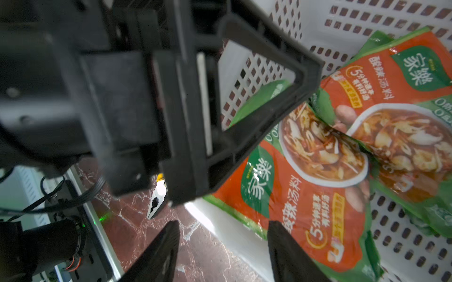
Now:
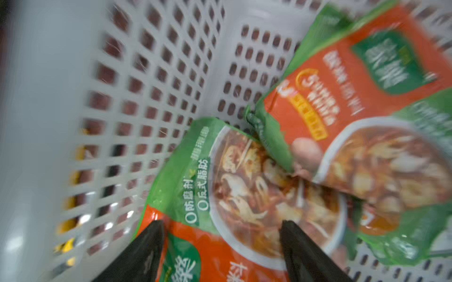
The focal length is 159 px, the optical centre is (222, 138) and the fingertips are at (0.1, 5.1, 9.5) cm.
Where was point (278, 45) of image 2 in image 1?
[336, 58]
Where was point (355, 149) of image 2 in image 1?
[382, 119]
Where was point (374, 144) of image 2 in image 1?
[398, 121]
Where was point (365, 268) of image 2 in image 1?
[407, 242]
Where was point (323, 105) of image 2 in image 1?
[363, 87]
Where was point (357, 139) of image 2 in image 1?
[385, 114]
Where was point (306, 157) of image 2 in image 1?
[345, 116]
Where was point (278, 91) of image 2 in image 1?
[332, 76]
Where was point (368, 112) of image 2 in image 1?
[396, 99]
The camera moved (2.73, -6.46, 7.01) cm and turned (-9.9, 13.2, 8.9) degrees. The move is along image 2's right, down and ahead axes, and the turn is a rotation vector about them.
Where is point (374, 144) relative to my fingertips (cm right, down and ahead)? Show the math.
In image 1: (398, 121)
Lens distortion: small
Corrected for the turn = (398, 121) rotated by (9.9, -13.2, -8.9) degrees = (332, 78)
Disparity in y = 78 - 144 = -66 px
Pixels from centre = 78 - 138 = -60 px
Depth = (focal length * move down - pixels from centre * move ahead) / disparity = (159 * (-6.46) - (-60) * 7.01) / (-66) = (-1027.14 - (-420.6)) / (-66) = -606.54 / (-66) = 9.2 cm
Right of the camera = (x - centre x) * depth / focal length = (374 - 222) * 9.2 / 159 = 8.8 cm
Down from the camera = (y - centre y) * depth / focal length = (144 - 138) * 9.2 / 159 = 0.3 cm
From the fingertips = (right, down, depth) - fingertips = (8.8, 0.3, 9.2) - (0.1, 5.1, 9.5) = (8.7, -4.8, -0.3) cm
Between the fingers? no
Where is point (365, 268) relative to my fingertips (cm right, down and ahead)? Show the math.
In image 1: (407, 242)
Lens distortion: small
Corrected for the turn = (407, 242) rotated by (9.9, -13.2, -8.9) degrees = (338, 172)
Disparity in y = 172 - 268 = -96 px
Pixels from centre = 172 - 138 = 34 px
Depth = (focal length * move down - pixels from centre * move ahead) / disparity = (159 * (-6.46) - 34 * 7.01) / (-96) = (-1027.14 - 238.34) / (-96) = -1265.48 / (-96) = 13.2 cm
Right of the camera ~ 11.9 cm
Down from the camera ~ 10.1 cm
From the fingertips = (right, down, depth) - fingertips = (11.9, 10.1, 13.2) - (0.1, 5.1, 9.5) = (11.8, 5.0, 3.7) cm
Between the fingers? no
